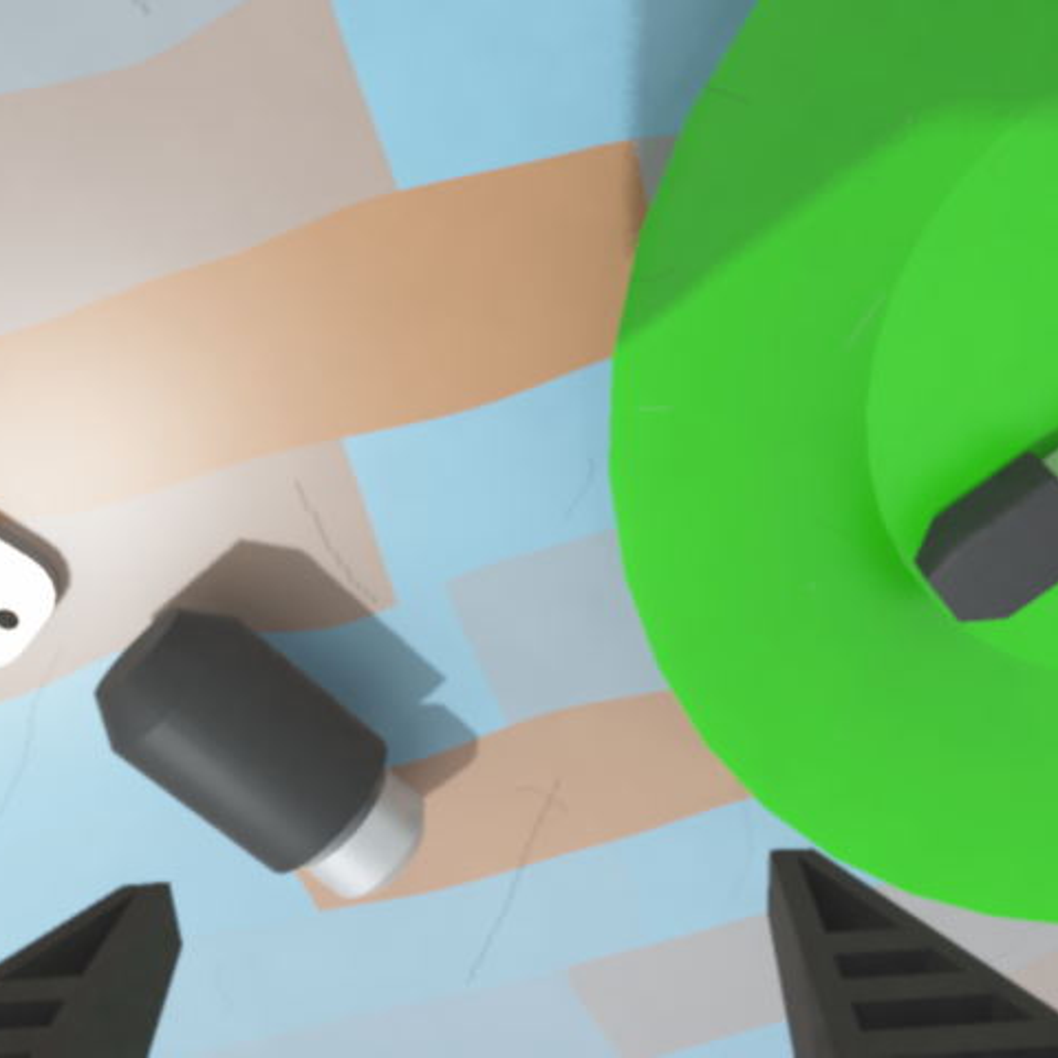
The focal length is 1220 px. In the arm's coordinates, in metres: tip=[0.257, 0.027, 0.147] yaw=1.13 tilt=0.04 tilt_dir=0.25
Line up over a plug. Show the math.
Plug: at (258, 752)
Spot straight below the gripper: (497, 498)
Offset right in the image ≈ -0.034 m
Offset up in the image ≈ -0.027 m
Image right, in the arm's axes = (cos(yaw), sin(yaw)) = (cos(1.13), sin(1.13)) = (0.427, 0.904)
Image up, in the arm's axes = (-sin(yaw), cos(yaw)) = (-0.904, 0.427)
Move = offset right * image right + offset up * image up = -0.034 * (0.427, 0.904) + (-0.027) * (-0.904, 0.427) = (0.010, -0.042) m
Target = tip + move = (0.257, 0.027) + (0.010, -0.042) = (0.267, -0.015) m
Distance to move = sqrt(0.010^2 + (-0.042)^2) = 0.043 m
Lined up already (within 0.02 m)? 0.043 >= 0.02, so no
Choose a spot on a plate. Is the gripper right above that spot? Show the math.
Plate: at (1056, 278)
Spot straight below the gripper: (497, 498)
Offset right in the image ≈ 0.080 m
Offset up in the image ≈ 0.031 m
Image right, in the arm's axes = (cos(yaw), sin(yaw)) = (cos(1.13), sin(1.13)) = (0.427, 0.904)
Image up, in the arm's axes = (-sin(yaw), cos(yaw)) = (-0.904, 0.427)
Move = offset right * image right + offset up * image up = 0.080 * (0.427, 0.904) + 0.031 * (-0.904, 0.427) = (0.006, 0.086) m
Target = tip + move = (0.257, 0.027) + (0.006, 0.086) = (0.263, 0.113) m
Distance to move = sqrt(0.006^2 + 0.086^2) = 0.086 m
Lined up (within 0.02 m)? 0.086 >= 0.02, so no
